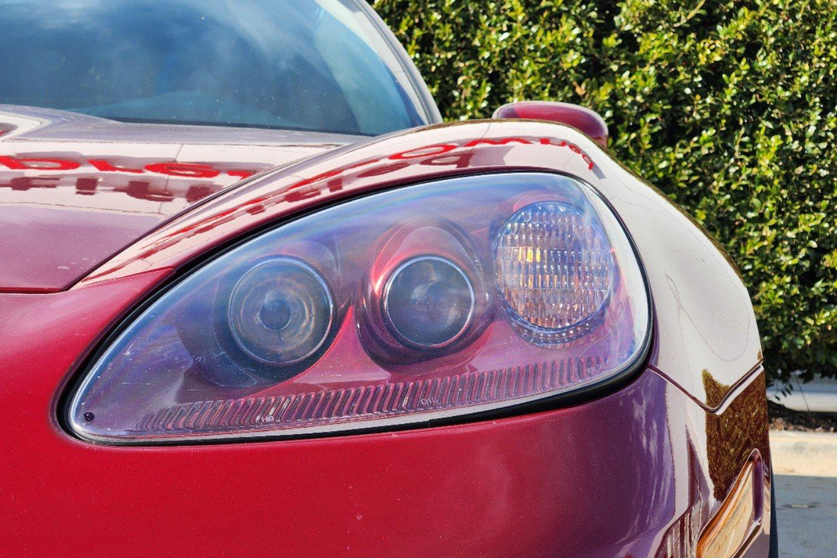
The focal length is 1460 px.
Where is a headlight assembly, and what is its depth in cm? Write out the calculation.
Pixel: (379, 318)
Edge pixels: (71, 395), (634, 260)
Apparent size = √((634 − 71)² + (395 − 260)²) = 579 px
Physical size ≈ 43.1 cm
Distance = focal length × physical size ÷ apparent size = 1460 × 43.1 ÷ 579 = 108.7 cm
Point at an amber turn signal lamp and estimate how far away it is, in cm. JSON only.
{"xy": [733, 521], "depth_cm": 118.6}
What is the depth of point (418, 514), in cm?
100.5
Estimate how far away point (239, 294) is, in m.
1.091
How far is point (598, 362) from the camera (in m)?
1.079
